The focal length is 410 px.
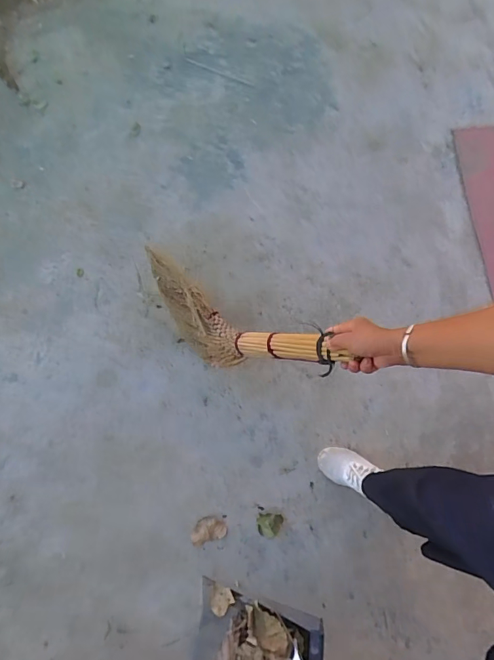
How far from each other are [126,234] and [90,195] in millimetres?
194

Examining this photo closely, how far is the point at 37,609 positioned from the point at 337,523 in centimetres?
77.5

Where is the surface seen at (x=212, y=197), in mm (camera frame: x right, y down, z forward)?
(-109, -418, 1288)

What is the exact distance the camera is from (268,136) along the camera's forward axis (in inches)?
53.02

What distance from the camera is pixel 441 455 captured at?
1.13m

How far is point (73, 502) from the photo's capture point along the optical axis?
1058 mm

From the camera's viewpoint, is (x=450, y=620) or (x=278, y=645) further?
(x=450, y=620)

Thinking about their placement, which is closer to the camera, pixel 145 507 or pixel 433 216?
pixel 145 507

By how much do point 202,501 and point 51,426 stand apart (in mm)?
463

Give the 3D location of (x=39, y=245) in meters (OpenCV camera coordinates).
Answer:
(-0.639, -0.261, 1.253)

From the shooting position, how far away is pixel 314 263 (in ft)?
4.05

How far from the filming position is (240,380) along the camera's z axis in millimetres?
1137

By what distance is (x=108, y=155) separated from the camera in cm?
132.5

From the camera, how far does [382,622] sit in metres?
1.01

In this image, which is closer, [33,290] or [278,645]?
[278,645]

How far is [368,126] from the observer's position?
1.33 metres

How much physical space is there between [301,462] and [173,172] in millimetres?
970

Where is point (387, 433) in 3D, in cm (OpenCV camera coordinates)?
(38.2, 28.0, 110.4)

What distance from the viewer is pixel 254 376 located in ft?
3.75

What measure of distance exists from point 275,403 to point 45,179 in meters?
1.01

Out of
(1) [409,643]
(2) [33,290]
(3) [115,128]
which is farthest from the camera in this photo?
(3) [115,128]

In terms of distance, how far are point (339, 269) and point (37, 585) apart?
116.7cm

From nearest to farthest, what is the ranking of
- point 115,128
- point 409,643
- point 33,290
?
1. point 409,643
2. point 33,290
3. point 115,128
